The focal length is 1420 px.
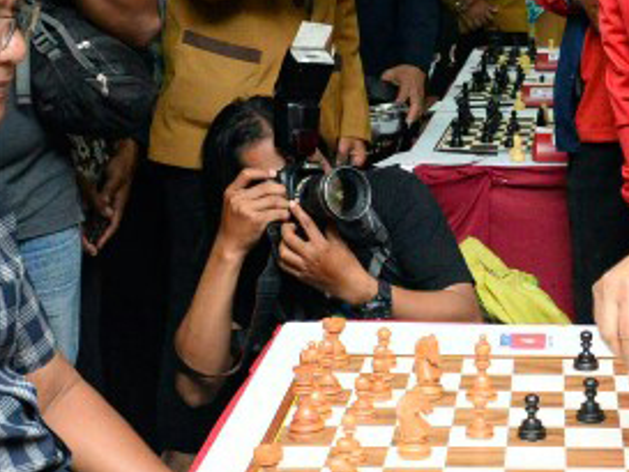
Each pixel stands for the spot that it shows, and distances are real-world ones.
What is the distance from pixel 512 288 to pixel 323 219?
0.70 meters

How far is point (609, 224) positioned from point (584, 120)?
281mm

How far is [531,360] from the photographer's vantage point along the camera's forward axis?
6.91 ft

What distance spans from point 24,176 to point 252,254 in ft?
1.52

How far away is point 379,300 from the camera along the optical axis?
9.05 ft

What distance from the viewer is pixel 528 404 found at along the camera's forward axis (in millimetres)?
1821

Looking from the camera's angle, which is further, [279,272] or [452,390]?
[279,272]

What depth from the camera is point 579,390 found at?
77.6 inches

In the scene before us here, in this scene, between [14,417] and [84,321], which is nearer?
[14,417]

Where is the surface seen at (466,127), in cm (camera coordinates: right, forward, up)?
(46, 426, 33)

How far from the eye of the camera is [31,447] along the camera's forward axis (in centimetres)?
191

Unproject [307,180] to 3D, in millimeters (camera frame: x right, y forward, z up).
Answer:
(-12, 2682, 104)

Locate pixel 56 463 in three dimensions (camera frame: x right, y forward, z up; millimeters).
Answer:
(-338, 1971, -302)

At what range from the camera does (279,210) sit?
271 cm

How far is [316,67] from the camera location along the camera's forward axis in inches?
111

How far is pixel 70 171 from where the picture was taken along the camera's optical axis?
296 cm

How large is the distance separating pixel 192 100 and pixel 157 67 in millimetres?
166

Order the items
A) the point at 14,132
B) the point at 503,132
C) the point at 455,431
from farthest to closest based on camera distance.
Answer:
the point at 503,132 > the point at 14,132 > the point at 455,431

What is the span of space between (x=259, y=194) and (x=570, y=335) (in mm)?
755

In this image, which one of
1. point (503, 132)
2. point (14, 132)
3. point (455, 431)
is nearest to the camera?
point (455, 431)

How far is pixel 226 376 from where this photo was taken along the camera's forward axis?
9.24 ft

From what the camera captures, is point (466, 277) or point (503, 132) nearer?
point (466, 277)

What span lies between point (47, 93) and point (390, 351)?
38.5 inches
